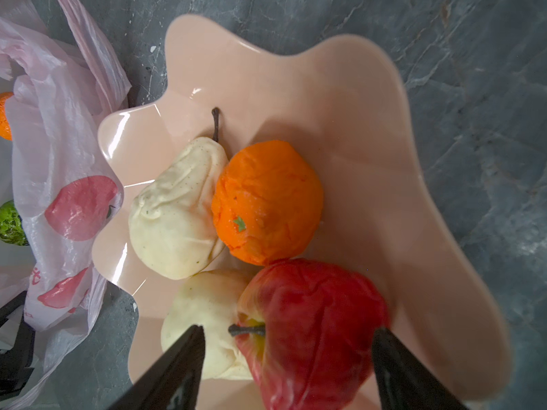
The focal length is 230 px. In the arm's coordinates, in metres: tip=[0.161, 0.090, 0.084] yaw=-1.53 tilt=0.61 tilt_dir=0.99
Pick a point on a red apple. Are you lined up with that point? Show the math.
Red apple: pixel (311, 329)
Going straight down, the gripper lands at: (285, 336)
Error right in the image: about 0.010 m
Error up in the image: about 0.006 m
Image right, in the arm's axes = (cos(yaw), sin(yaw)) = (cos(-1.53), sin(-1.53)) = (0.041, -0.999)
Image up, in the arm's axes = (-sin(yaw), cos(yaw)) = (0.999, 0.041)
Move = error right * image right + error up * image up = 0.010 * (0.041, -0.999) + 0.006 * (0.999, 0.041) = (0.006, -0.010) m
Target = tip + move = (0.161, 0.090) + (0.006, -0.010) = (0.167, 0.080) m
Distance to move = sqrt(0.006^2 + (-0.010)^2) = 0.012 m
Lined up (within 0.02 m)? 0.012 < 0.02, so yes
